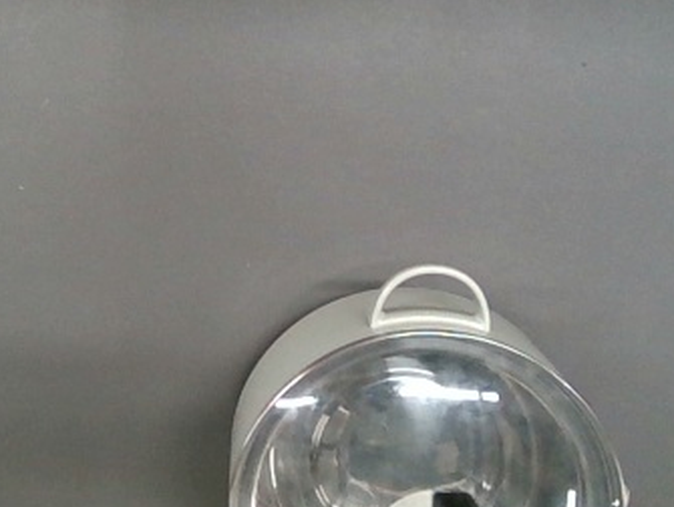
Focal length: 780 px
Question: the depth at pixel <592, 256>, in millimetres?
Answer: 609 millimetres

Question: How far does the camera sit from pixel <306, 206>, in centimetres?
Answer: 58.3 centimetres

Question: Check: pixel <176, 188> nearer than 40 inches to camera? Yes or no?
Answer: Yes

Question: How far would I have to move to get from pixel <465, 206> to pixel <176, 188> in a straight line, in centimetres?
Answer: 21.6 centimetres

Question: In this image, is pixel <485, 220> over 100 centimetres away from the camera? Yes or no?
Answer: No

